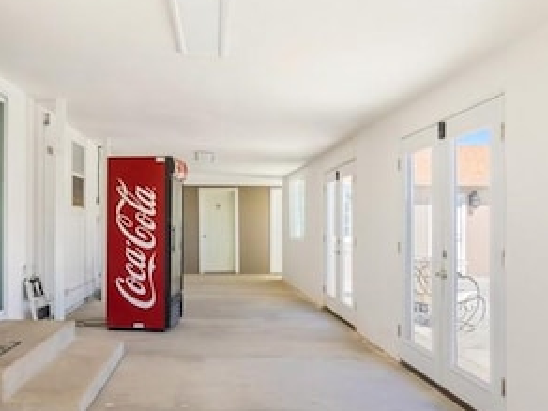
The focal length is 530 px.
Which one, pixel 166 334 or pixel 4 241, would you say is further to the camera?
pixel 166 334

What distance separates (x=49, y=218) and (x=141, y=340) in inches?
67.1

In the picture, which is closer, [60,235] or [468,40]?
[468,40]

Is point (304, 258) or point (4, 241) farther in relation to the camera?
point (304, 258)

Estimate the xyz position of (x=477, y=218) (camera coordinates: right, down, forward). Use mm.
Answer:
(1347, 96, 3829)

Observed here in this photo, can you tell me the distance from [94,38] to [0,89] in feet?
5.22

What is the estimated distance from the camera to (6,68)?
404 cm

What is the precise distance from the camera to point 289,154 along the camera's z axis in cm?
870

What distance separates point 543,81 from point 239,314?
5.24m

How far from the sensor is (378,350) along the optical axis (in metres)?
5.62

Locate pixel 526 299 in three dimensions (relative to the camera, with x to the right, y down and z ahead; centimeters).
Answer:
(138, 53, 317)

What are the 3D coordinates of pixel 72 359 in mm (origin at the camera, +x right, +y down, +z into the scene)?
(-1576, 1198, 3949)

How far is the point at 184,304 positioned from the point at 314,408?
15.7 ft

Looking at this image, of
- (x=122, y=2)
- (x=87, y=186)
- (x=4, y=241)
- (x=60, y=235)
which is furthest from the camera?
(x=87, y=186)

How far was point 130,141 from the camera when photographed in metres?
8.00

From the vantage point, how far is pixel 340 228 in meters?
7.68

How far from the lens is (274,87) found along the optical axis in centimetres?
454

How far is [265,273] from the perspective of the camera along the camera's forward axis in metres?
13.6

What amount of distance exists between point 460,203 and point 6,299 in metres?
3.88

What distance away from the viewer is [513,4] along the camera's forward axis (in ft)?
9.41

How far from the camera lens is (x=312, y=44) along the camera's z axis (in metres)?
3.48

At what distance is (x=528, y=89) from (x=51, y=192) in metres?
4.65

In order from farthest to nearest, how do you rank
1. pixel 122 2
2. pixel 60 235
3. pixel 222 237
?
1. pixel 222 237
2. pixel 60 235
3. pixel 122 2
